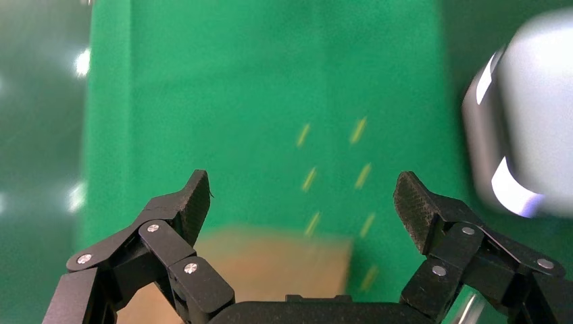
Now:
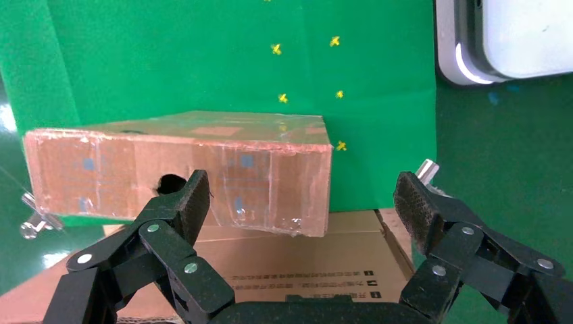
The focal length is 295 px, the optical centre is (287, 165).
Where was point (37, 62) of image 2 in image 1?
[119, 170]
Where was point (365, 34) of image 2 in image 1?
[396, 152]
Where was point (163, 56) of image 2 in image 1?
[216, 168]
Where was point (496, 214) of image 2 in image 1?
out of view
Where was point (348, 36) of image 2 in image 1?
[380, 153]
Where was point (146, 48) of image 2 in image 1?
[203, 162]
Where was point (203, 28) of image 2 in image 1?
[251, 146]
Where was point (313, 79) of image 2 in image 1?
[347, 191]
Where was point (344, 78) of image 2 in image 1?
[377, 192]
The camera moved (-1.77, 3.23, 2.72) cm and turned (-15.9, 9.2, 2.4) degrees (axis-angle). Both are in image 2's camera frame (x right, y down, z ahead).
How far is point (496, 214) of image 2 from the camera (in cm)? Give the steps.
In image 1: out of view, so can't triangulate
Depth by eye: about 42.5 cm
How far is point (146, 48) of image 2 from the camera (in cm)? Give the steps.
In image 1: (203, 162)
Lens distortion: small
Corrected for the turn = (203, 162) rotated by (15.9, -9.2, -2.4) degrees = (142, 80)
Parallax in y = 80 - 48 = 32 px
Pixels from centre = 80 - 165 = -85 px
Depth = (focal length * move down - pixels from centre * move ahead) / parallax = (295 * 3.23 - (-85) * 2.72) / 32 = (952.85 - (-231.2)) / 32 = 1184.05 / 32 = 37.0 cm
